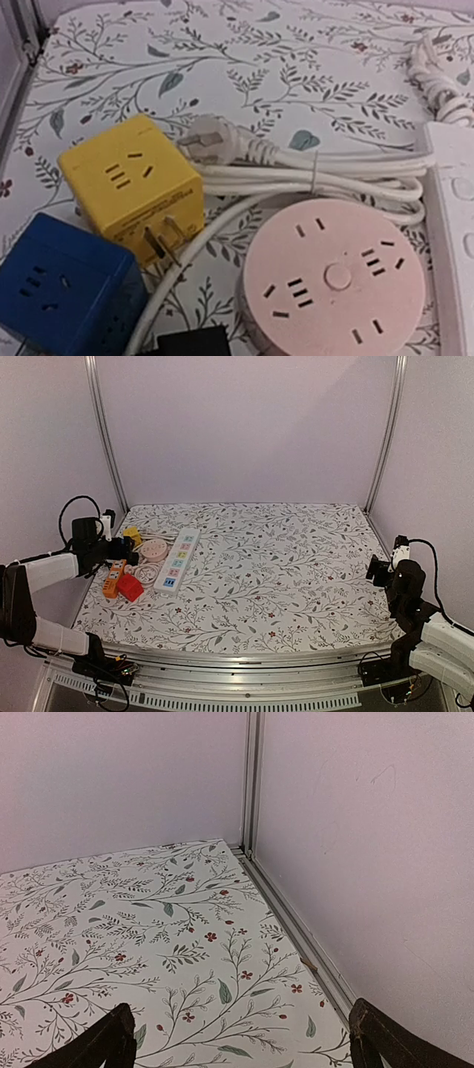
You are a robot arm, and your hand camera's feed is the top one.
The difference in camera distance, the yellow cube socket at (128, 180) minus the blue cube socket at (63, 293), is 38 mm.
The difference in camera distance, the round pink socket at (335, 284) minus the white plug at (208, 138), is -46 mm.
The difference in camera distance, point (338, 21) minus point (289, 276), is 197 mm.
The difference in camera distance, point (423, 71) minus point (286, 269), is 154 mm.
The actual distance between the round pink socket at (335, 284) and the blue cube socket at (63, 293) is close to 134 mm.
